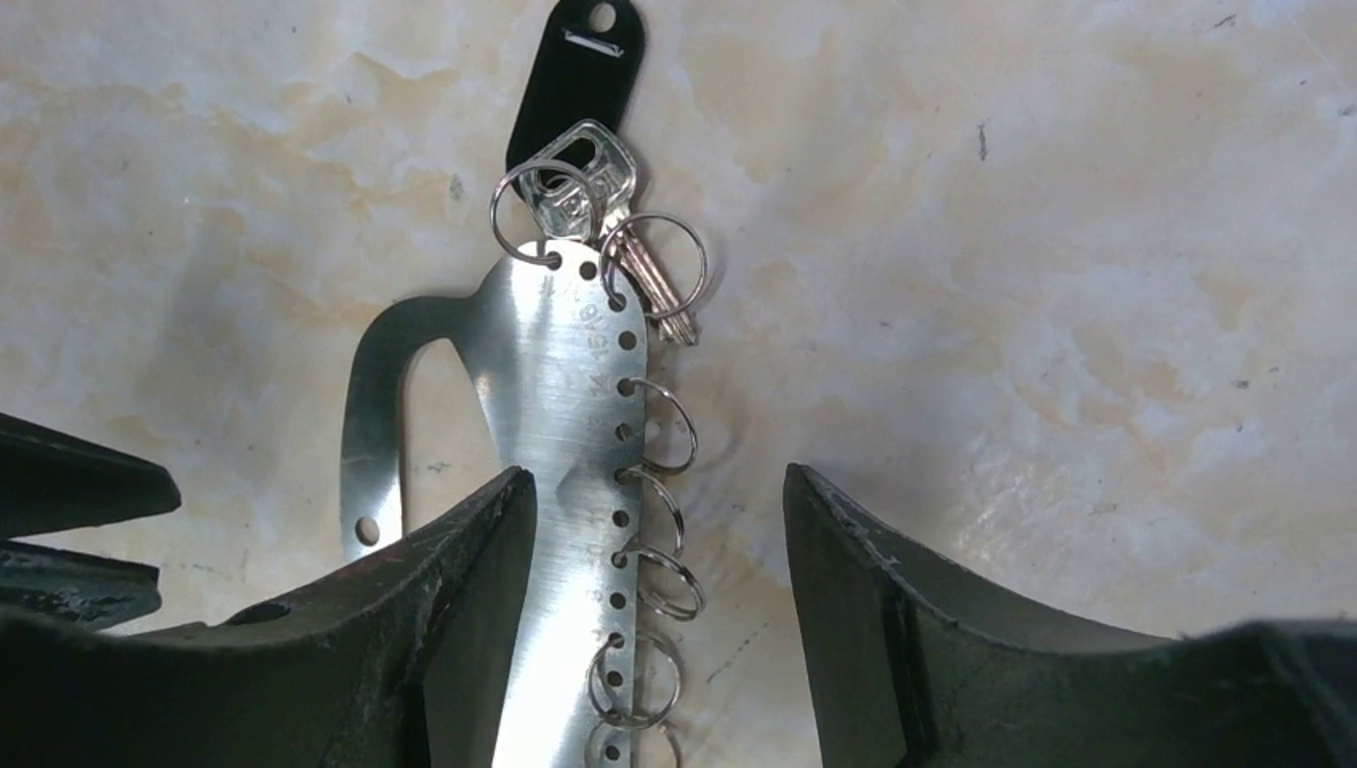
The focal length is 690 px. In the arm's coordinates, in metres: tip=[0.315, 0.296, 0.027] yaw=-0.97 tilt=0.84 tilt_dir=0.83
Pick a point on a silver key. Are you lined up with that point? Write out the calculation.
Silver key: at (557, 204)
Where the gripper would land if lowered vertically: (672, 475)
Gap right in the picture ≈ -0.027 m
Gap up in the picture ≈ 0.062 m
Picture right, in the arm's axes = (cos(yaw), sin(yaw)) = (cos(-0.97), sin(-0.97)) = (0.565, -0.825)
Picture up, in the arm's axes = (-sin(yaw), cos(yaw)) = (0.825, 0.565)
Move = gap right · picture right + gap up · picture up = -0.027 · (0.565, -0.825) + 0.062 · (0.825, 0.565) = (0.036, 0.057) m
Goal = tip + move = (0.315, 0.296) + (0.036, 0.057) = (0.351, 0.353) m
Distance to move = √(0.036² + 0.057²) = 0.067 m
Lined up (within 0.02 m)? 0.067 ≥ 0.02, so no
